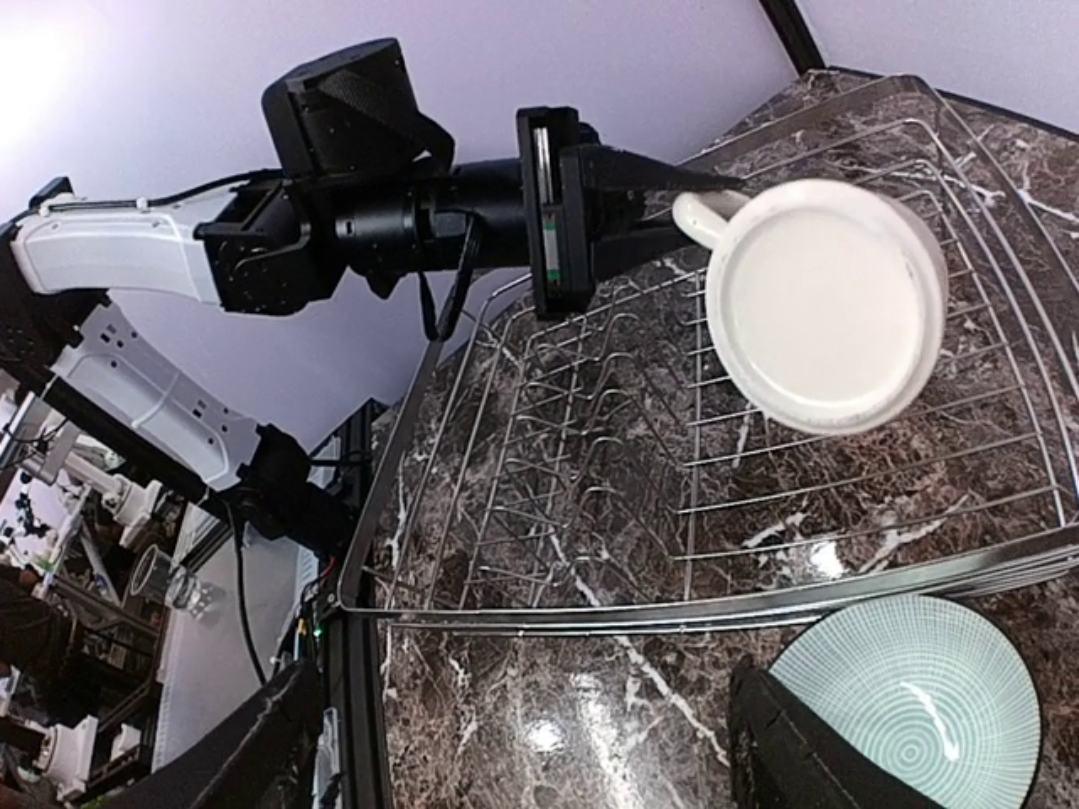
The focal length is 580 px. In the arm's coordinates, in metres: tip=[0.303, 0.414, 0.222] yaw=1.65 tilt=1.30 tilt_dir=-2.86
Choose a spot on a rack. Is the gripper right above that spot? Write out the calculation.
Rack: pixel (590, 487)
Going straight down, the gripper lands at: (795, 774)
Gap right in the image ~ -0.098 m
Gap up in the image ~ 0.221 m
Image right, in the arm's axes = (cos(yaw), sin(yaw)) = (cos(1.65), sin(1.65)) = (-0.079, 0.997)
Image up, in the arm's axes = (-sin(yaw), cos(yaw)) = (-0.997, -0.079)
Move = gap right * image right + gap up * image up = -0.098 * (-0.079, 0.997) + 0.221 * (-0.997, -0.079) = (-0.213, -0.115) m
New position = tip + move = (0.303, 0.414) + (-0.213, -0.115) = (0.090, 0.299) m
Distance to move = sqrt((-0.213)**2 + (-0.115)**2) = 0.242 m
Lined up (within 0.02 m)? 0.242 >= 0.02, so no
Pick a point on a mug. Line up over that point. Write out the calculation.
Mug: pixel (826, 282)
Going straight down, the gripper lands at: (795, 774)
Gap right in the image ~ 0.090 m
Gap up in the image ~ 0.141 m
Image right, in the arm's axes = (cos(yaw), sin(yaw)) = (cos(1.65), sin(1.65)) = (-0.079, 0.997)
Image up, in the arm's axes = (-sin(yaw), cos(yaw)) = (-0.997, -0.079)
Move = gap right * image right + gap up * image up = 0.090 * (-0.079, 0.997) + 0.141 * (-0.997, -0.079) = (-0.148, 0.079) m
New position = tip + move = (0.303, 0.414) + (-0.148, 0.079) = (0.155, 0.493) m
Distance to move = sqrt((-0.148)**2 + 0.079**2) = 0.168 m
Lined up before the move (within 0.02 m)? 0.168 >= 0.02, so no
